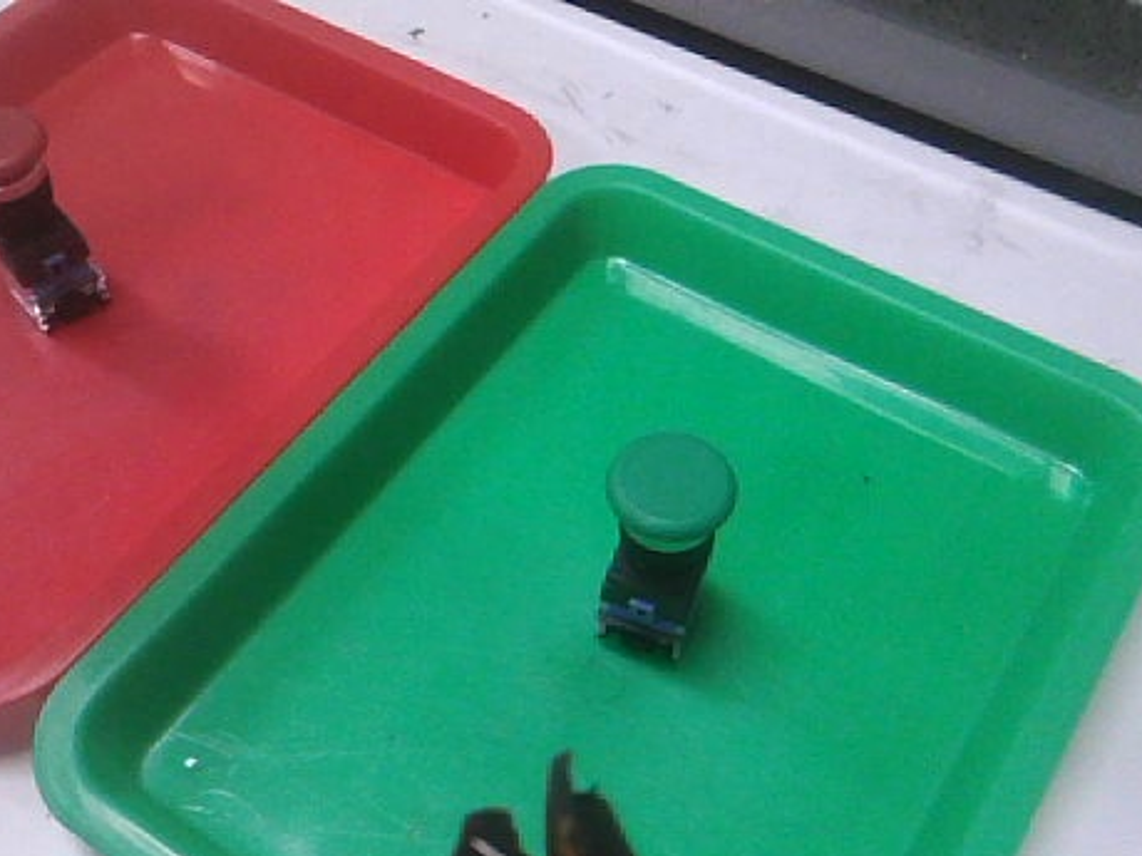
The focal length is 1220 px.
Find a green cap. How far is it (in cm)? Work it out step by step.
Location: (671, 485)
Edge pixels: (627, 447), (713, 533)
Span in pixels = sqrt((713 - 627)^2 + (533 - 447)^2) = 122 px
True span ≈ 3.6 cm
Distance from the camera = focal length * true span / span in pixels = 1220 * 3.6 / 122 = 36.0 cm
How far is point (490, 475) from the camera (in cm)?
44.5
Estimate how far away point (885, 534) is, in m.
0.432
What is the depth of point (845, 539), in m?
0.431
